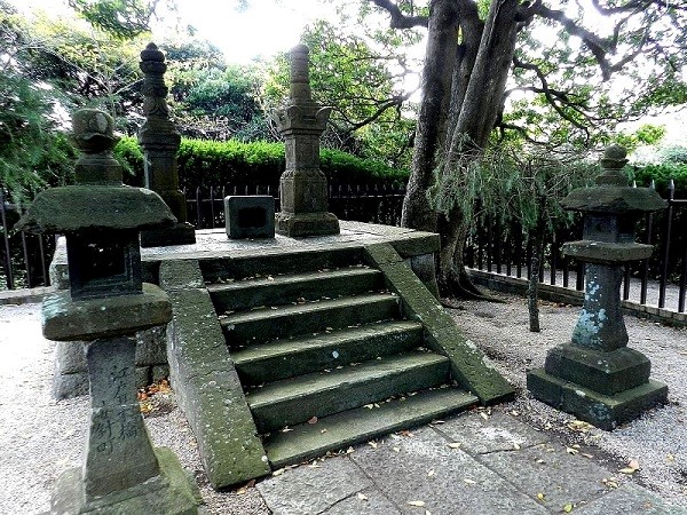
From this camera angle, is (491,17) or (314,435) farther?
(491,17)

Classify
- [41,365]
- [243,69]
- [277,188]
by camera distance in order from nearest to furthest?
[41,365] < [277,188] < [243,69]

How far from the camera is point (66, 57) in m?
12.2

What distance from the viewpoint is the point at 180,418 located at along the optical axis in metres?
3.39

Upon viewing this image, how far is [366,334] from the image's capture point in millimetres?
3811

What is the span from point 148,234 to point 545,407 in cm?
430

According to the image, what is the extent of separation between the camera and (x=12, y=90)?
1.89 metres

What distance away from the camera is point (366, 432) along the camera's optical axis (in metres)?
3.05

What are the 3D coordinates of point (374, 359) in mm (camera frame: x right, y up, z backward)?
(262, -851, -3783)

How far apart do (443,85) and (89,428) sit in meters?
6.08

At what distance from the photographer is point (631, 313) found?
5.86m

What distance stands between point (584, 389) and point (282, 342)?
91.0 inches

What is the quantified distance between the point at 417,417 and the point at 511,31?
5461 millimetres

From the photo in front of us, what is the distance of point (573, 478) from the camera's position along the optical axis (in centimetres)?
262

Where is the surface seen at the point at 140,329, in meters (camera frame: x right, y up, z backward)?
(-0.94, -0.33, -2.12)

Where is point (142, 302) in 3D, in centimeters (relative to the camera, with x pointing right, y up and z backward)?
(-94, -21, -212)

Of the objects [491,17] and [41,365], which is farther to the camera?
[491,17]

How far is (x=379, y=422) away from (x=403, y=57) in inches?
352

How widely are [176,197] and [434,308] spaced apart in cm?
328

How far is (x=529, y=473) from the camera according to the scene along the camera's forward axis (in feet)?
8.77

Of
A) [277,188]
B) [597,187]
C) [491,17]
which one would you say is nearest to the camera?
[597,187]

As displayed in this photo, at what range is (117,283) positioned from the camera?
2.19 meters

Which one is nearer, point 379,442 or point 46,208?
point 46,208
